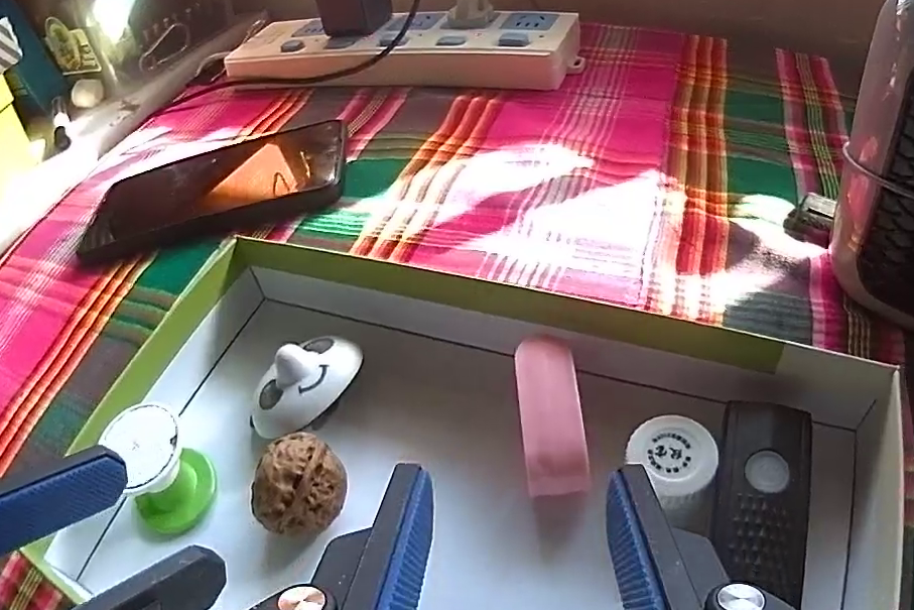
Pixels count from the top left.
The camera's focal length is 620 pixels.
To reach the walnut, which vertical direction in the picture must the pink clip travel?
1. up 2. down
=> 2. down
Quick one: the pink clip narrower than 4 centimetres?
1. No 2. Yes
=> 2. Yes
For a robot that picked up the white cap at (677,453), which way would it carry it to reach the walnut, left or right in the frame?
1. left 2. right
=> 1. left
Which horizontal direction in the frame leads the pink clip to the walnut?
1. right 2. left
=> 2. left
